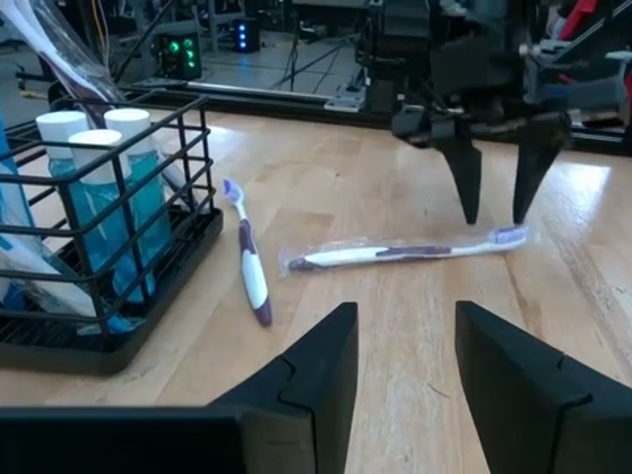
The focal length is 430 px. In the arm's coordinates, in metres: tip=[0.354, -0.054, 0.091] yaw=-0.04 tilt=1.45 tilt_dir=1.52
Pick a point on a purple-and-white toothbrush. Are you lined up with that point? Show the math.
Purple-and-white toothbrush: at (506, 238)
Where the gripper would land if it went straight down: below the picture
Gap right in the picture ~ 0.112 m
Gap up in the picture ~ 0.220 m
Picture right, in the arm's axes = (cos(yaw), sin(yaw)) = (cos(-0.04), sin(-0.04)) = (0.999, -0.040)
Picture up, in the arm's axes = (-sin(yaw), cos(yaw)) = (0.040, 0.999)
Move = gap right * picture right + gap up * picture up = 0.112 * (0.999, -0.040) + 0.220 * (0.040, 0.999) = (0.121, 0.215) m
Target = tip + move = (0.354, -0.054) + (0.121, 0.215) = (0.475, 0.161) m
Length of the move = sqrt(0.121**2 + 0.215**2) = 0.247 m
Lined up (within 0.02 m)? 0.247 >= 0.02, so no
